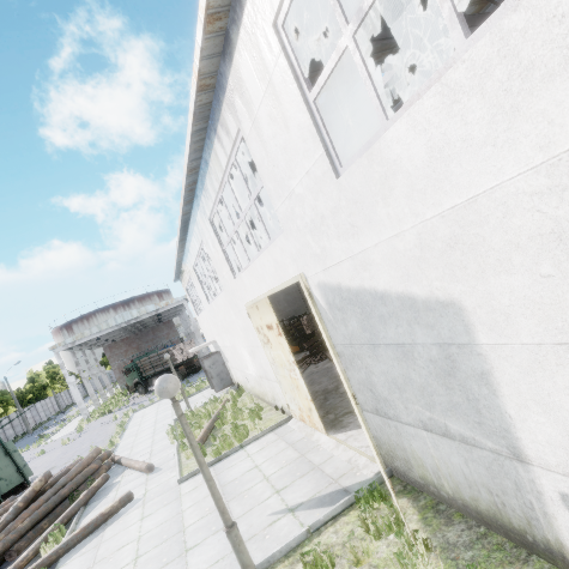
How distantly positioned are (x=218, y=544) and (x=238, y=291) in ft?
23.2

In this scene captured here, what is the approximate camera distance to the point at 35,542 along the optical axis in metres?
11.0

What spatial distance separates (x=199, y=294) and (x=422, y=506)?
17.8 meters

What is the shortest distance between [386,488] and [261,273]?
17.7 feet

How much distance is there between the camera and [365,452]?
25.9ft

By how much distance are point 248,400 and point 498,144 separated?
15.9m

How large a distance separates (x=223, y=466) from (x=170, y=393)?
7.28 meters

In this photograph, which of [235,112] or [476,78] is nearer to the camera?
[476,78]

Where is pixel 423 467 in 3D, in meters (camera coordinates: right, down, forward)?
(2.14, 2.82, 5.63)

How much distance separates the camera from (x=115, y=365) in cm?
6090

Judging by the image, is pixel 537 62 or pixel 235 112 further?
pixel 235 112

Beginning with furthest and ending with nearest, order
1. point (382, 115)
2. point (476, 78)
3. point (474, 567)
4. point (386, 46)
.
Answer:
point (386, 46) > point (474, 567) > point (382, 115) > point (476, 78)

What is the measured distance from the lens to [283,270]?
26.2 feet

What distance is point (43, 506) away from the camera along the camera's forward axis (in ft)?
42.6

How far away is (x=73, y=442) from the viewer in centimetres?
2981

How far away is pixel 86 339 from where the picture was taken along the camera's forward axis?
41619mm

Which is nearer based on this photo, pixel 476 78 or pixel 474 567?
pixel 476 78

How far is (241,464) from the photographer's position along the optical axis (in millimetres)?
10689

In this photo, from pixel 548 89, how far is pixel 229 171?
741 cm

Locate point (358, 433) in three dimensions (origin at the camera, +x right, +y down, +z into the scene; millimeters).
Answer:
(1802, 3560, 8957)

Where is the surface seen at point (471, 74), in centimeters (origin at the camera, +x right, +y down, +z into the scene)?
(138, -154, 272)

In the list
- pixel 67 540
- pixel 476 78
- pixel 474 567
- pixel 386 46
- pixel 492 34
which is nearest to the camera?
pixel 492 34

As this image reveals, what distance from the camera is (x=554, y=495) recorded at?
342 cm
